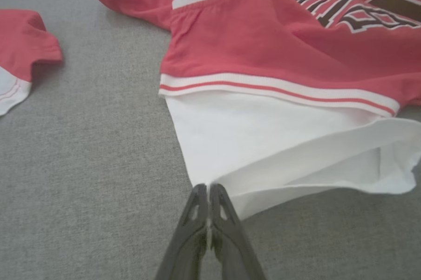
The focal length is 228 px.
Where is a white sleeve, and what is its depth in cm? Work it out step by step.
Location: (282, 147)
Opposite edges: (180, 148), (414, 179)
Apparent size = sqrt((414 - 180)**2 + (179 - 148)**2) = 236 px
Real size ~ 13.8 cm
Depth = focal length * real size / apparent size = 228 * 13.8 / 236 = 13.3 cm
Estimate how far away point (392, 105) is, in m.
0.138
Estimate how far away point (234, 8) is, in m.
0.157
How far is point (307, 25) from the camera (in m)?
0.155
